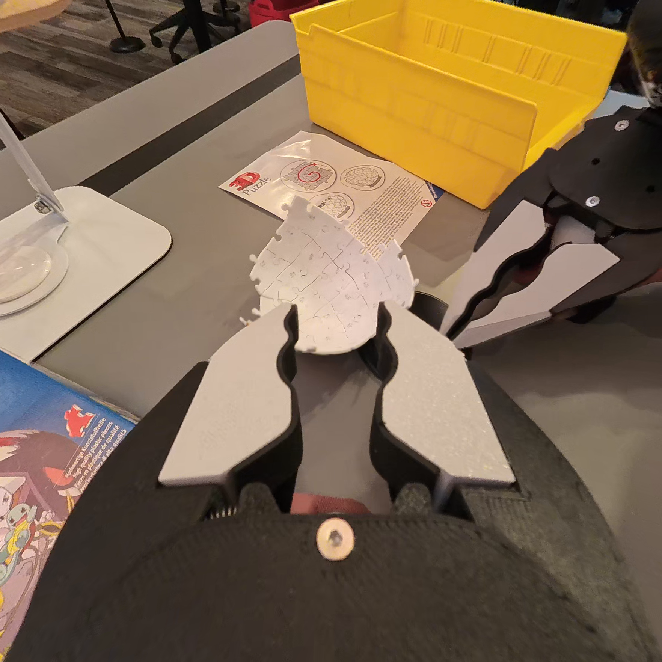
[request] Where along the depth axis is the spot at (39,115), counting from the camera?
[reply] 70.9 inches
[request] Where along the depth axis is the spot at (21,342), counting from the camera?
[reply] 9.3 inches
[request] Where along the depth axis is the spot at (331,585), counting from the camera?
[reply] 1.7 inches
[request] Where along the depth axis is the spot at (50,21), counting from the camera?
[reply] 101.5 inches
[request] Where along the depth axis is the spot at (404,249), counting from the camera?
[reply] 11.5 inches
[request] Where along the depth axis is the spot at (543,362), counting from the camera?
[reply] 9.1 inches
